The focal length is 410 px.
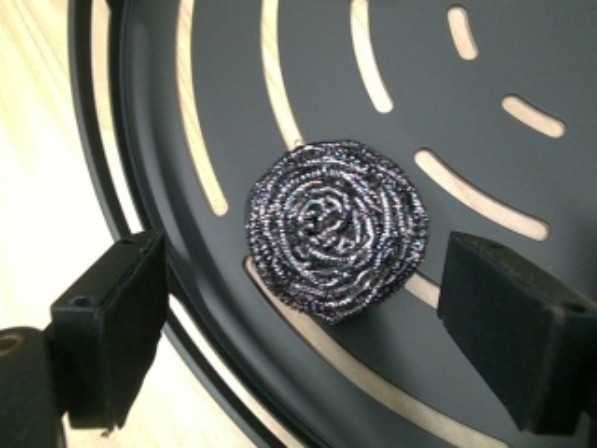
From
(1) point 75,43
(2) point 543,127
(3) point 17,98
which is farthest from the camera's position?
(3) point 17,98

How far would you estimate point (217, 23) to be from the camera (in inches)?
7.26

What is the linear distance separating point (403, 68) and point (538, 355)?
0.136m

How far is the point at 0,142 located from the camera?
18.4 centimetres

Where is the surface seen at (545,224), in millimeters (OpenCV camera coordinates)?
(93, 0, 161)

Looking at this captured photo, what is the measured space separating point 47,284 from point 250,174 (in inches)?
4.05

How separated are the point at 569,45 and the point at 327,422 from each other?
0.176 meters

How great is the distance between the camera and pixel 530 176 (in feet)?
0.537

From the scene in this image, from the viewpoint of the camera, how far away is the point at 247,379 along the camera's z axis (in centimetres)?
15.7

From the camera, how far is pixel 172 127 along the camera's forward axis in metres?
0.177

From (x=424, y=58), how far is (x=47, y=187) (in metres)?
0.177

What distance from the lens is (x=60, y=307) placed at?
62 millimetres

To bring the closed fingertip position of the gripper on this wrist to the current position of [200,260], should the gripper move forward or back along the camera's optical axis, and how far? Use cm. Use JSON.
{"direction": "forward", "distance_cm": 5.4}

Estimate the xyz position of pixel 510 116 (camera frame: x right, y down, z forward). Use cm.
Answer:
(8.4, -4.3, 16.8)

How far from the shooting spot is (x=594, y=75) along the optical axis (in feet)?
0.549

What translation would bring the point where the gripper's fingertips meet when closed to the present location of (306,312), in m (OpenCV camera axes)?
(0.003, 0.021, 0.016)

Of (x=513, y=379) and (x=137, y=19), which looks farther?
(x=137, y=19)

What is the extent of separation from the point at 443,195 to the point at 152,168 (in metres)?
0.122

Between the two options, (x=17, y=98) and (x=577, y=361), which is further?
(x=17, y=98)

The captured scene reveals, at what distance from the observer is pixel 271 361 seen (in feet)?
0.518

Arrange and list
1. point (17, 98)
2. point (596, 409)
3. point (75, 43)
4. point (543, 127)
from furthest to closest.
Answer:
point (17, 98)
point (543, 127)
point (75, 43)
point (596, 409)

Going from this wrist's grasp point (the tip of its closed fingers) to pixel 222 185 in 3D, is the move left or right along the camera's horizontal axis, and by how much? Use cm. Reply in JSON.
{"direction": "left", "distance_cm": 3.2}

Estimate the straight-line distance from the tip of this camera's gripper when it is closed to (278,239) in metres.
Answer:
0.015

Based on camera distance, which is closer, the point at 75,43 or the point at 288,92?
the point at 75,43

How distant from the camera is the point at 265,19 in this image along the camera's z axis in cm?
18.3

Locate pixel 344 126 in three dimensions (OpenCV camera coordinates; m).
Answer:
(0.019, -0.041, 0.173)

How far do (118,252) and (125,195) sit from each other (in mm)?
100
